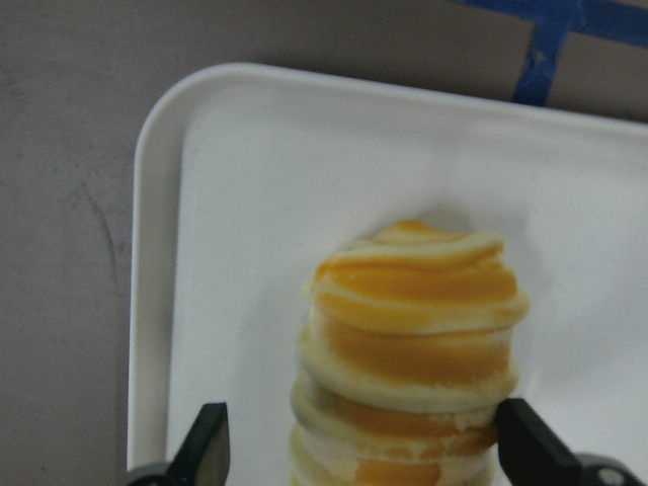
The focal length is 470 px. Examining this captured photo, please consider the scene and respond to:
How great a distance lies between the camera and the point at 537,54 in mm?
135

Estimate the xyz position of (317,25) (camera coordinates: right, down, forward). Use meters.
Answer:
(-0.003, -0.064, 0.138)

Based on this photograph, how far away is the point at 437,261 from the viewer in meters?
0.124

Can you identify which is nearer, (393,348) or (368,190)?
(393,348)

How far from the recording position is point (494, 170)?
0.143m

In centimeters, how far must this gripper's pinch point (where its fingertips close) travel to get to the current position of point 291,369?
2.9

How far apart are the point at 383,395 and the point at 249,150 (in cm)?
8.3

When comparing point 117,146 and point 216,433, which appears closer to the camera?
point 216,433

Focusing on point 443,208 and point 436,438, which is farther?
point 443,208

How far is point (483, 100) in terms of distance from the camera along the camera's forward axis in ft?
0.436

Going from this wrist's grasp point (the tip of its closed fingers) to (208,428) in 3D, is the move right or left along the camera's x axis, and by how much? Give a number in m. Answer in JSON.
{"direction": "left", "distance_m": 0.044}

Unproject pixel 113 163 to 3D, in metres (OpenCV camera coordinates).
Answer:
(-0.071, -0.026, 0.157)

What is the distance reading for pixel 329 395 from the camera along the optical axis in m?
0.129

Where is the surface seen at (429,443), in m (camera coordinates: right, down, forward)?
(0.027, 0.052, 0.122)

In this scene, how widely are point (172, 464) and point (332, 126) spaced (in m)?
0.102

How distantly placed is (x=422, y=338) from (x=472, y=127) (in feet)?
0.211

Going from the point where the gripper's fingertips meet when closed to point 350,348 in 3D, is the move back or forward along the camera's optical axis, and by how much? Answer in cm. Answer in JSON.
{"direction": "back", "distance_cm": 3.6}

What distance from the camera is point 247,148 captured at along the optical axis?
0.486 feet

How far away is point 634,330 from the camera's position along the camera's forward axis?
0.154m

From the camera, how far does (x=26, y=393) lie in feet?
0.616

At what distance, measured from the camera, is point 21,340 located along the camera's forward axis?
0.181m

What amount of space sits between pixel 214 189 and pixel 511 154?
93 mm

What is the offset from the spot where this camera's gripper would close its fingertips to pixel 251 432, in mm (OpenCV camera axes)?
(-40, 15, 20)

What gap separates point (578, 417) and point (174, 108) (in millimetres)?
170
